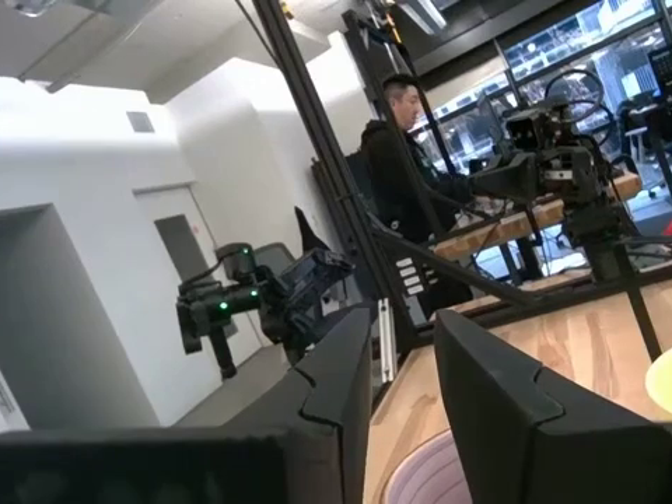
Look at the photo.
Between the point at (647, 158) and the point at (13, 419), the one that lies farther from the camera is the point at (647, 158).
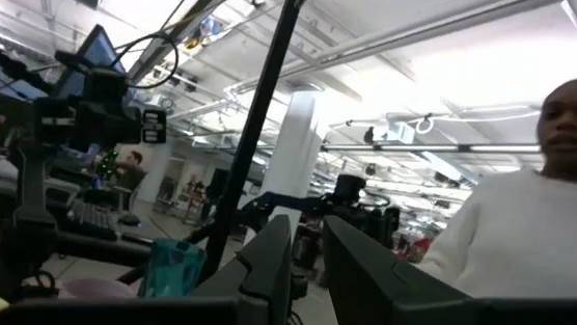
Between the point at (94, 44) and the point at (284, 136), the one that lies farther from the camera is the point at (284, 136).
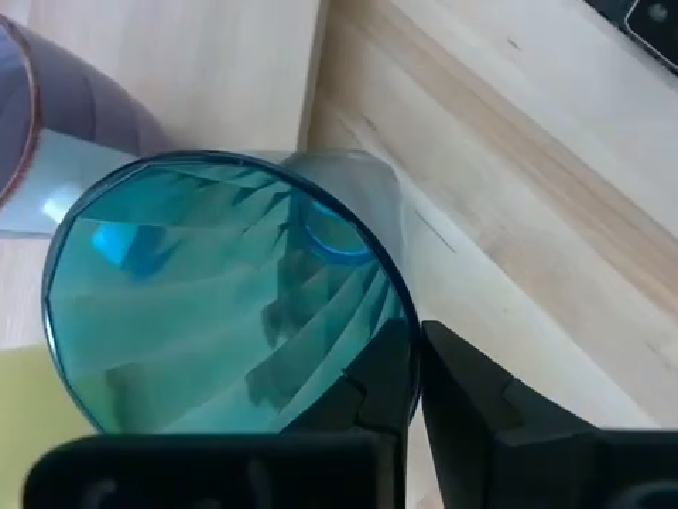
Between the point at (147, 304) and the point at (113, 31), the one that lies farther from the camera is the point at (113, 31).
